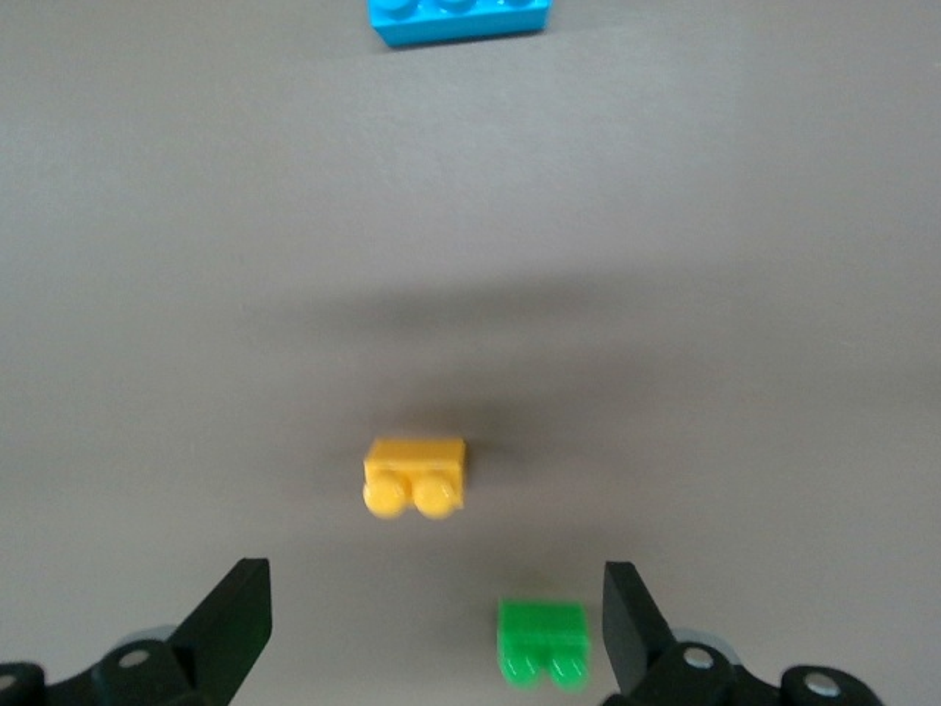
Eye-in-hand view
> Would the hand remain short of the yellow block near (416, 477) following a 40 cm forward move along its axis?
no
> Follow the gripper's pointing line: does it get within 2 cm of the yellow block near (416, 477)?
no
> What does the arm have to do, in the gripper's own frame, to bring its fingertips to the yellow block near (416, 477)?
left by 2.7 cm; down by 3.0 cm; forward by 19.7 cm
